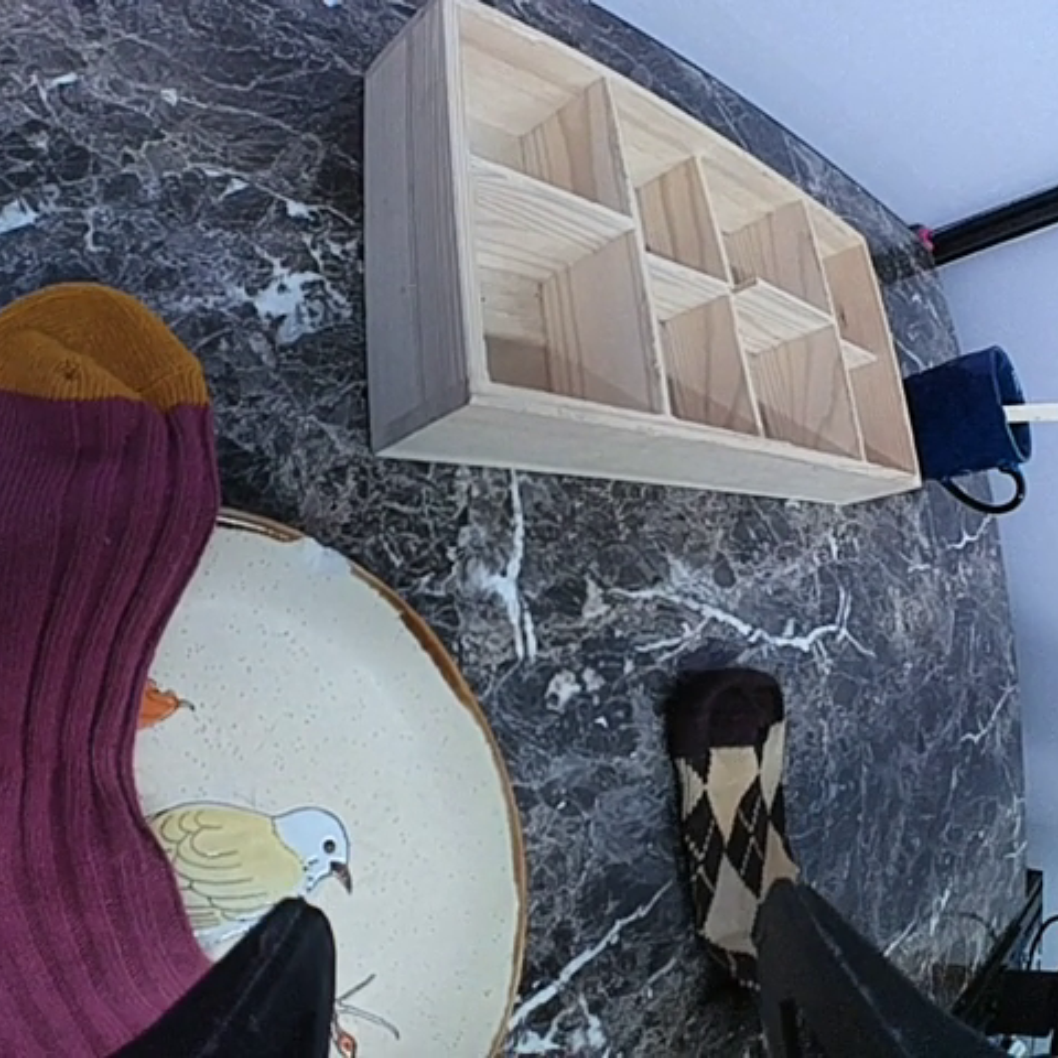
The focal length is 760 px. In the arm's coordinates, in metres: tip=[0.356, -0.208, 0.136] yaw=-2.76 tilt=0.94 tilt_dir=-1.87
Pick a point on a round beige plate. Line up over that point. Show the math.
Round beige plate: pixel (316, 743)
Going straight down, the gripper lands at: (252, 830)
Offset right in the image ≈ 0.018 m
Offset up in the image ≈ 0.023 m
Image right, in the arm's axes = (cos(yaw), sin(yaw)) = (cos(-2.76), sin(-2.76)) = (-0.928, -0.372)
Image up, in the arm's axes = (-sin(yaw), cos(yaw)) = (0.372, -0.928)
Move = offset right × image right + offset up × image up = 0.018 × (-0.928, -0.372) + 0.023 × (0.372, -0.928) = (-0.008, -0.028) m
Target = tip + move = (0.356, -0.208) + (-0.008, -0.028) = (0.348, -0.236) m
Distance to move = √((-0.008)² + (-0.028)²) = 0.029 m
Lined up already (within 0.02 m)? 0.029 ≥ 0.02, so no
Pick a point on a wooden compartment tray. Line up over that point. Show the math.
Wooden compartment tray: pixel (609, 298)
Going straight down, the gripper lands at: (252, 830)
Offset right in the image ≈ 0.104 m
Offset up in the image ≈ 0.174 m
Image right, in the arm's axes = (cos(yaw), sin(yaw)) = (cos(-2.76), sin(-2.76)) = (-0.928, -0.372)
Image up, in the arm's axes = (-sin(yaw), cos(yaw)) = (0.372, -0.928)
Move = offset right × image right + offset up × image up = 0.104 × (-0.928, -0.372) + 0.174 × (0.372, -0.928) = (-0.032, -0.200) m
Target = tip + move = (0.356, -0.208) + (-0.032, -0.200) = (0.324, -0.408) m
Distance to move = √((-0.032)² + (-0.200)²) = 0.203 m
Lined up already (within 0.02 m)? 0.203 ≥ 0.02, so no
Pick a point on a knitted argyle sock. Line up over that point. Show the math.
Knitted argyle sock: pixel (721, 715)
Going straight down, the gripper lands at: (252, 830)
Offset right in the image ≈ 0.198 m
Offset up in the image ≈ 0.031 m
Image right, in the arm's axes = (cos(yaw), sin(yaw)) = (cos(-2.76), sin(-2.76)) = (-0.928, -0.372)
Image up, in the arm's axes = (-sin(yaw), cos(yaw)) = (0.372, -0.928)
Move = offset right × image right + offset up × image up = 0.198 × (-0.928, -0.372) + 0.031 × (0.372, -0.928) = (-0.172, -0.102) m
Target = tip + move = (0.356, -0.208) + (-0.172, -0.102) = (0.184, -0.310) m
Distance to move = √((-0.172)² + (-0.102)²) = 0.200 m
Lined up already (within 0.02 m)? 0.200 ≥ 0.02, so no
